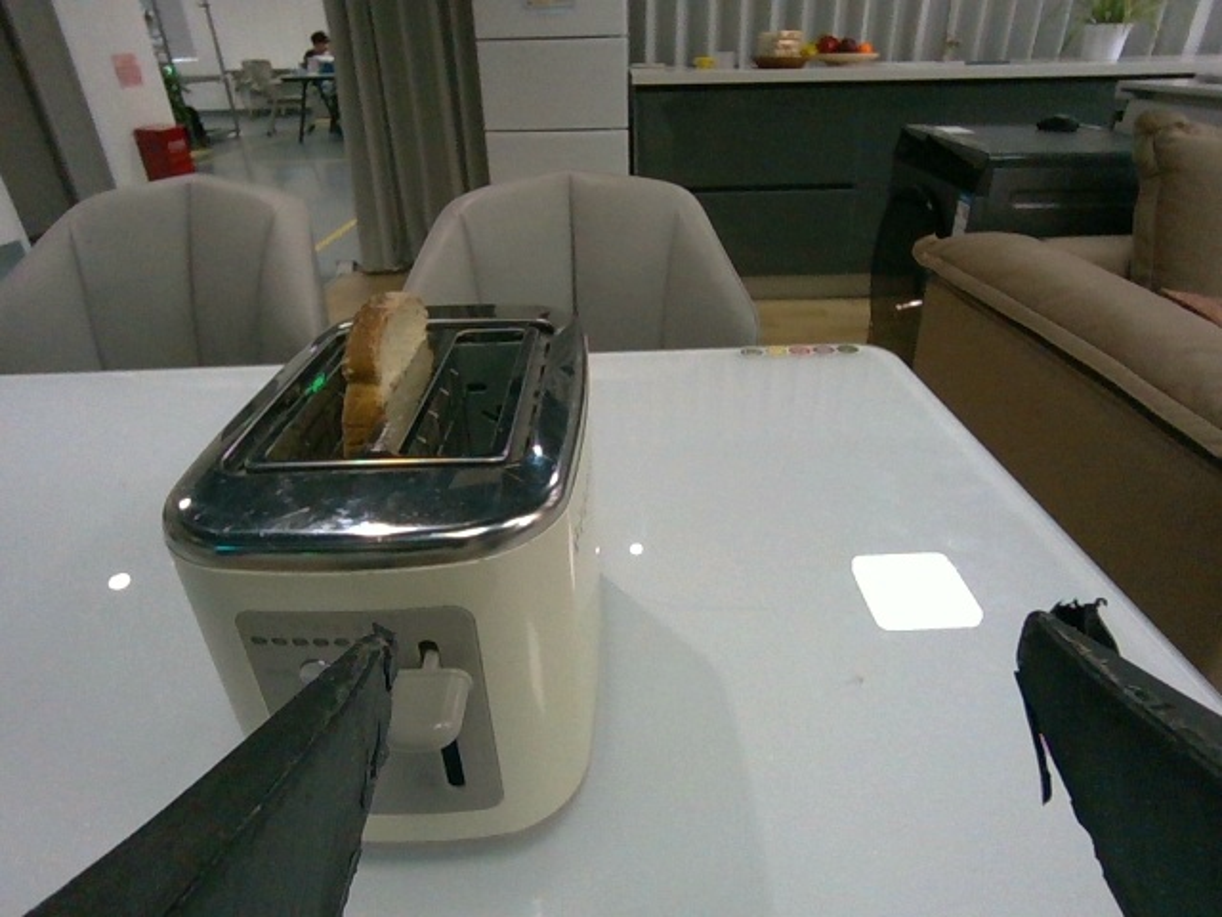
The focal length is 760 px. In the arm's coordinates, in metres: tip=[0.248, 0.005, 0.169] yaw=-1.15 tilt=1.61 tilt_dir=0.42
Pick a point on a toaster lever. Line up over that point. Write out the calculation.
Toaster lever: at (438, 698)
Where the gripper would land: below the image
Error right in the image: about -0.069 m
Error up in the image: about 0.106 m
Image right, in the arm's axes = (cos(yaw), sin(yaw)) = (cos(-1.15), sin(-1.15)) = (0.408, -0.913)
Image up, in the arm's axes = (-sin(yaw), cos(yaw)) = (0.913, 0.408)
Move = error right * image right + error up * image up = -0.069 * (0.408, -0.913) + 0.106 * (0.913, 0.408) = (0.069, 0.106) m
Goal = tip + move = (0.248, 0.005) + (0.069, 0.106) = (0.317, 0.111) m
Distance to move = sqrt(0.069^2 + 0.106^2) = 0.126 m
Lined up before moving (within 0.02 m)? 0.126 >= 0.02, so no
